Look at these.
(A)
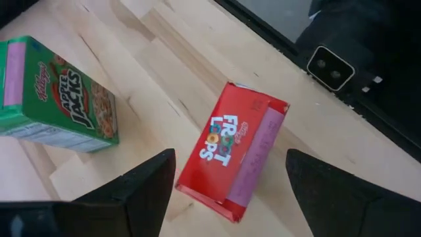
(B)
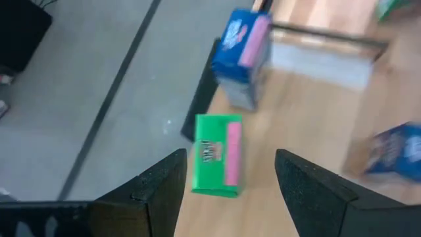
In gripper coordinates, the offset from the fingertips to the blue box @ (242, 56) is 0.019 m to the right, 0.044 m up and 0.114 m forward.
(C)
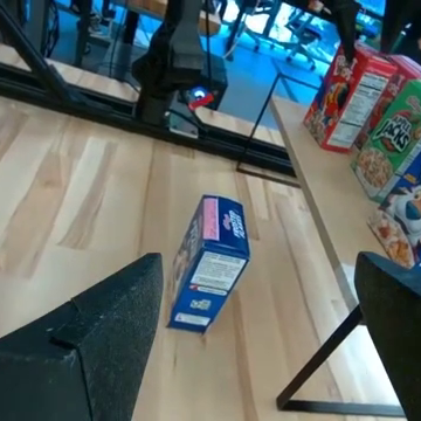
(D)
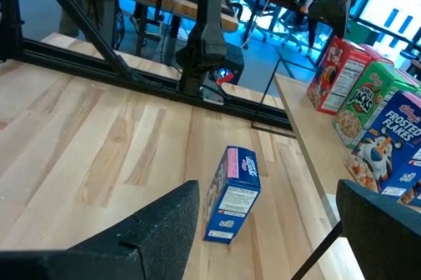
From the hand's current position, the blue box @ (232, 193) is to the left.
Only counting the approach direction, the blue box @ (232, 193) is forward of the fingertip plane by 0.187 m.
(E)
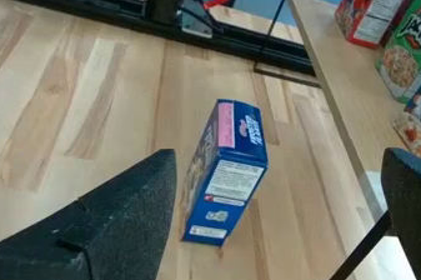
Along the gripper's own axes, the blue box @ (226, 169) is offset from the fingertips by 0.029 m to the left, 0.109 m down and 0.186 m forward.
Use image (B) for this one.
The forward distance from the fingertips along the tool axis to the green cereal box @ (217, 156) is 0.068 m.
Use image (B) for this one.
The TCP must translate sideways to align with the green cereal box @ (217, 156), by 0.006 m to the left.
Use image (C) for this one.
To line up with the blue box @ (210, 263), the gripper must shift left.
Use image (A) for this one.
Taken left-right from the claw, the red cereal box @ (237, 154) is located 0.003 m to the right.
